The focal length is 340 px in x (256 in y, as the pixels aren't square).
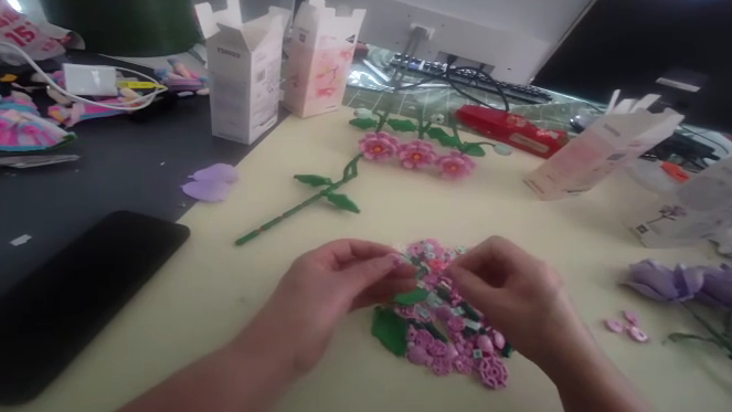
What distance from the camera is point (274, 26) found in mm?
343

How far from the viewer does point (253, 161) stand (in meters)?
0.452

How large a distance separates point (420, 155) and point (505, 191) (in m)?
0.155

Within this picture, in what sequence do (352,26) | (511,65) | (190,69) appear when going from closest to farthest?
(352,26)
(190,69)
(511,65)

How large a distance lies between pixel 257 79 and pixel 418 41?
0.435 metres

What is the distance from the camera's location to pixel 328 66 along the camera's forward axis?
478 millimetres

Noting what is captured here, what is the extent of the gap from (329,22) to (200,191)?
0.329 metres

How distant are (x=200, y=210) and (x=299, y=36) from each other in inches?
12.76

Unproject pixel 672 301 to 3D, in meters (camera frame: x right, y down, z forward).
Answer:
(0.360, 0.144, 0.430)

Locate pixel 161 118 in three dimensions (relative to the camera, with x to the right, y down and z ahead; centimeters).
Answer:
(-30.3, -17.2, 50.0)

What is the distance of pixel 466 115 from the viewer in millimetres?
635

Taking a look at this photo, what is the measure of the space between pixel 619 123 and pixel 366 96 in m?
0.436

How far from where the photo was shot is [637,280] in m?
0.437

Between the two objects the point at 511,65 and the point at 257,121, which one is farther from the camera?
the point at 511,65

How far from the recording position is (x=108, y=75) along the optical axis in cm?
42.8

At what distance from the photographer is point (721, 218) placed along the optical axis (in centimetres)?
43.9

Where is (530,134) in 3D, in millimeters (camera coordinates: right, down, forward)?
(303, -171, 600)

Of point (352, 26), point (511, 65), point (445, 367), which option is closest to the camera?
point (445, 367)

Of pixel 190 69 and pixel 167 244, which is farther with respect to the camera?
pixel 190 69

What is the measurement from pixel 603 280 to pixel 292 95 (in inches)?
21.47

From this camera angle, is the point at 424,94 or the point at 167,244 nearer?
the point at 167,244

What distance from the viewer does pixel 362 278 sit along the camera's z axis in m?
0.285

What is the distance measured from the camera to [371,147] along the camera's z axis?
48.5 cm
